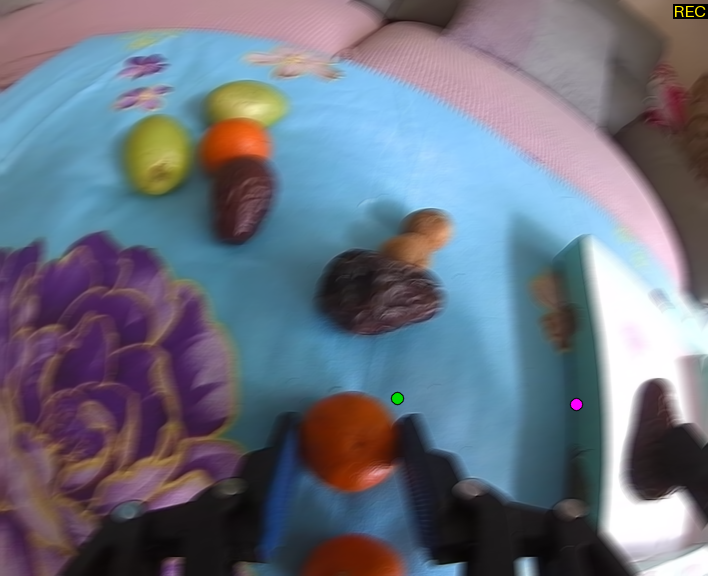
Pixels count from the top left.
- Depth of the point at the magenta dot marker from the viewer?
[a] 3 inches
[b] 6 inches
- b
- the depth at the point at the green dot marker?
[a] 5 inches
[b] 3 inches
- a
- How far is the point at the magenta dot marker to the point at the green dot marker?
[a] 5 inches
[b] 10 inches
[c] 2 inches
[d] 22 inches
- a
